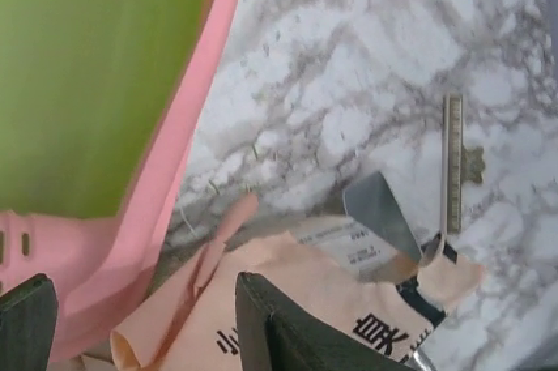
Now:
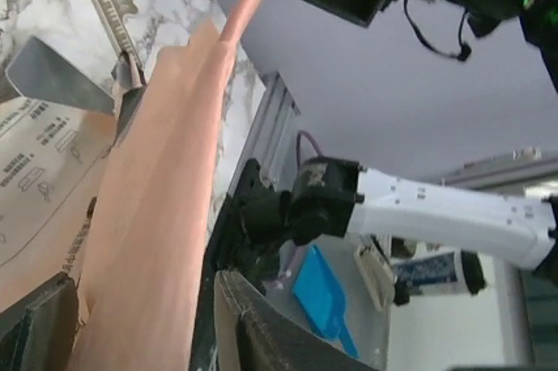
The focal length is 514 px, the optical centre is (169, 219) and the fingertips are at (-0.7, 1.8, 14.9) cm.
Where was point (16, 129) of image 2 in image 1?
[335, 242]
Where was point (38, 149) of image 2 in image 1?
[345, 265]
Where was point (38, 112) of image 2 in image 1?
[358, 236]
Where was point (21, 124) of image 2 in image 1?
[341, 240]
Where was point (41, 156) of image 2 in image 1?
[344, 272]
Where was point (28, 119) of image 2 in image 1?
[348, 238]
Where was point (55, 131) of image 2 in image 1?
[365, 257]
